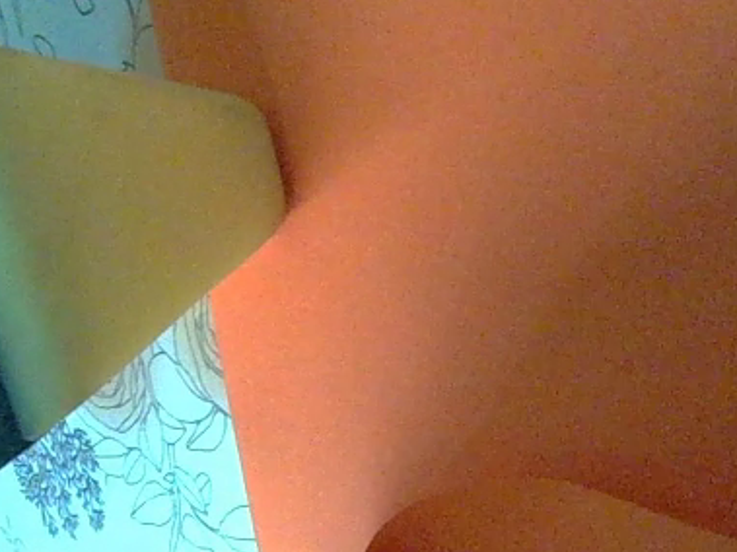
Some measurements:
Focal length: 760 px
Q: Does the spot at (426, 47) lie beyond 20 cm of the camera?
A: no
Q: Camera-to-sheet seen at (594, 185) range? A rough figure will do. Use a full sentence.
A: Judging by eye, the sheet seen at (594, 185) is 6 cm from the camera.
Q: Please compute the straight-line distance between the spot at (601, 504) and the sheet seen at (594, 185). A rough figure will do. Use a full sentence.
A: The 3D distance between the spot at (601, 504) and the sheet seen at (594, 185) comes to 3 cm.
